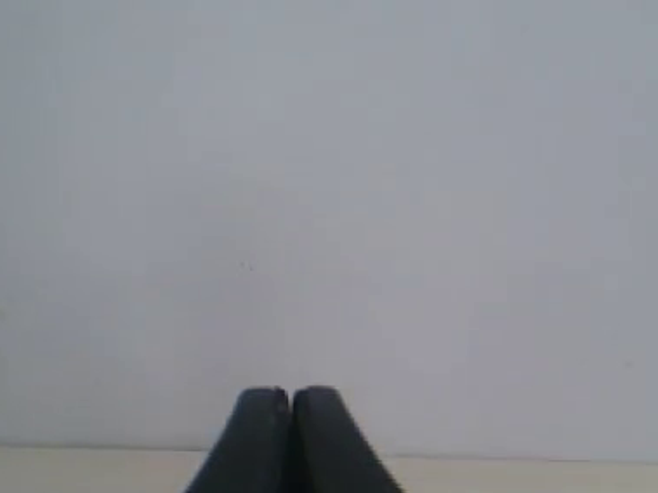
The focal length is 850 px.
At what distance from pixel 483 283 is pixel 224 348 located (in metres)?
0.226

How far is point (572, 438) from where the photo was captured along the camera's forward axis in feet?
2.361

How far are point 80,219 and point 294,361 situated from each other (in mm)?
221

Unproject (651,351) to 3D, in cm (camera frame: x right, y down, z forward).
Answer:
(25.0, 8.1, 69.0)

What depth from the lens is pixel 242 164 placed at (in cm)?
69.2

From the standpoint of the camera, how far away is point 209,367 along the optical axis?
74.9cm

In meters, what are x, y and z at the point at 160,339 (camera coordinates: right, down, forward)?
(-0.148, 0.082, 0.749)

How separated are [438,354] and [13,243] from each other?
0.379 m

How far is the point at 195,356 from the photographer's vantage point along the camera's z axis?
74.8 cm

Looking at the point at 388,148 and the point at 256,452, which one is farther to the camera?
the point at 388,148

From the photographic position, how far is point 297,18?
65.1 centimetres

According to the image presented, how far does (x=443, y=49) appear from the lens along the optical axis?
0.645 metres

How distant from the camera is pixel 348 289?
2.331 feet

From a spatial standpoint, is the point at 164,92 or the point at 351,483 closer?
the point at 351,483

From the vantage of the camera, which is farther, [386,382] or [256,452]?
[386,382]

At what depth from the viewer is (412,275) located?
27.52 inches

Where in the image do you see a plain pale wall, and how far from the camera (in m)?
(285, 91), 0.669 m

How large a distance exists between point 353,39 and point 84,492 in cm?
42.7
